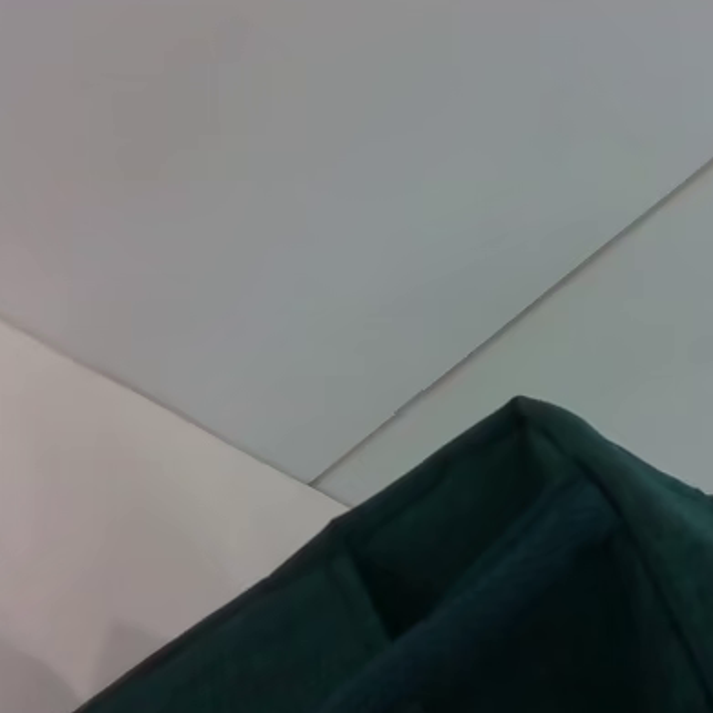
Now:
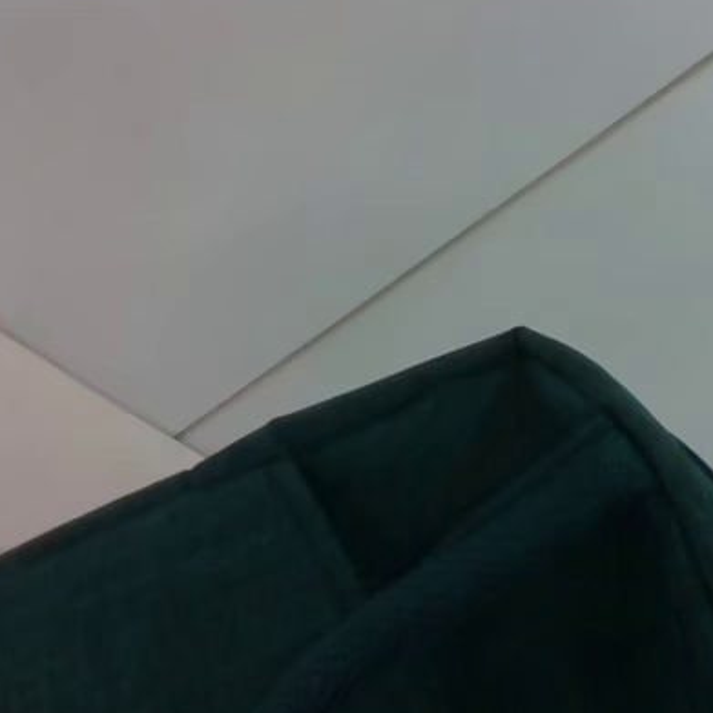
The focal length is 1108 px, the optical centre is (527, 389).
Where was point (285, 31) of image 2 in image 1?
[401, 94]
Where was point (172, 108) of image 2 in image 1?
[296, 176]
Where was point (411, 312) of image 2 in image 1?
[532, 351]
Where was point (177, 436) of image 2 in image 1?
[312, 483]
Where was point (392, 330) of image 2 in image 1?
[514, 369]
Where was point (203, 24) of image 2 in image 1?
[322, 95]
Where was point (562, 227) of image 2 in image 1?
[679, 256]
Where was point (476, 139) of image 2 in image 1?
[590, 179]
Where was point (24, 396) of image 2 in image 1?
[171, 459]
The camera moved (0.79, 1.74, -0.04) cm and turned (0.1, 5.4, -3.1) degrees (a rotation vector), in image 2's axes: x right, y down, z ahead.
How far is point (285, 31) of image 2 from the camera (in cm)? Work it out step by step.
Match in image 1: (401, 94)
Lens distortion: small
With the camera's turn undone = (401, 94) rotated by (-0.1, -5.4, 3.1) degrees = (310, 82)
Disparity in y = 82 - 31 = 51 px
Pixels from centre = 82 - 389 = -307 px
Depth = (focal length * move down - pixels from centre * move ahead) / disparity = (1108 * 1.74 - (-307) * (-0.04)) / 51 = (1927.92 - 12.28) / 51 = 1915.64 / 51 = 37.6 cm
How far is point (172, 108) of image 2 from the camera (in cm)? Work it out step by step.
Match in image 1: (296, 176)
Lens distortion: small
With the camera's turn undone = (296, 176) rotated by (-0.1, -5.4, 3.1) degrees = (197, 158)
Disparity in y = 158 - 108 = 50 px
Pixels from centre = 158 - 389 = -231 px
Depth = (focal length * move down - pixels from centre * move ahead) / disparity = (1108 * 1.74 - (-231) * (-0.04)) / 50 = (1927.92 - 9.24) / 50 = 1918.68 / 50 = 38.4 cm
